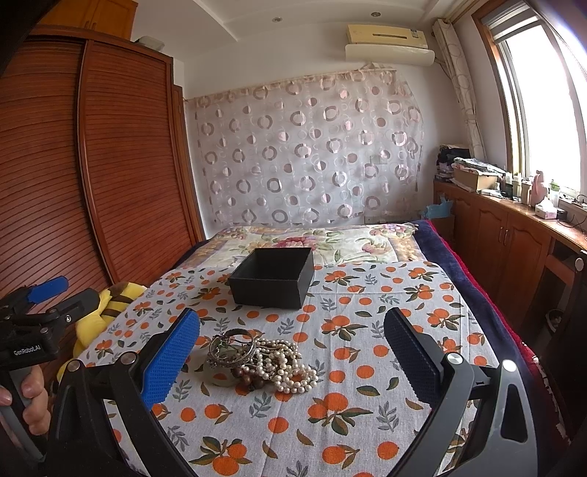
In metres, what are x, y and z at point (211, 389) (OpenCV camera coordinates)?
(-0.101, 0.177, 0.229)

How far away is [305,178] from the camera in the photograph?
2098mm

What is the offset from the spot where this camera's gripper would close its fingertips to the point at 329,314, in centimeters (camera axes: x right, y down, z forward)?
(5.7, 6.9, 21.6)

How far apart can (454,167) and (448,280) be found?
1.720 m

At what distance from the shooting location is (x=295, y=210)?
2241 mm

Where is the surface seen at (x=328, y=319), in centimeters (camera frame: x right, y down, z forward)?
(5.5, 11.0, 33.4)

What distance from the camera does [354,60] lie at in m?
1.547

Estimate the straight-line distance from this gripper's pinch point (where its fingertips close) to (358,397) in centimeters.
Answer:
16.3

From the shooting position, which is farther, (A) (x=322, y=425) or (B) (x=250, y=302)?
(B) (x=250, y=302)

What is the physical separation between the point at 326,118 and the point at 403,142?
2.472 ft

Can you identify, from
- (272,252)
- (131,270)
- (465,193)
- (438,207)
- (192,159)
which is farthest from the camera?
(192,159)

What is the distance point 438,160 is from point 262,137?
1.746 m

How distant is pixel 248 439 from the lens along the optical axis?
6.49 inches

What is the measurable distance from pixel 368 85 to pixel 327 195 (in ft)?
3.905

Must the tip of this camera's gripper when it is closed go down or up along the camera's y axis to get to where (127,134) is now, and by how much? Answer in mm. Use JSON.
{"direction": "up", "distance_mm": 612}

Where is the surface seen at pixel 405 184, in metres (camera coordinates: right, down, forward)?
(1.090, -0.611, 1.918)

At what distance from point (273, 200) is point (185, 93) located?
5.442ft

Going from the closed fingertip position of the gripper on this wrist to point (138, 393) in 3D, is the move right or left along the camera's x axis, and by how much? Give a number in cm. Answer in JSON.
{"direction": "left", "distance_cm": 4.8}

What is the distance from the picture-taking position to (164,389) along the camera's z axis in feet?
0.216

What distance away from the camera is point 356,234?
132.7cm

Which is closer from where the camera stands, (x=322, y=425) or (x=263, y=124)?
(x=322, y=425)

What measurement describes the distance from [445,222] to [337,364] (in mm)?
1814

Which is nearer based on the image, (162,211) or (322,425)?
(322,425)

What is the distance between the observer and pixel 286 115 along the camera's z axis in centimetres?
188.0

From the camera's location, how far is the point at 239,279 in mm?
370

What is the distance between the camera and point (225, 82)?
1.822 meters

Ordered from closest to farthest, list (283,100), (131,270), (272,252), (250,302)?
1. (250,302)
2. (272,252)
3. (131,270)
4. (283,100)
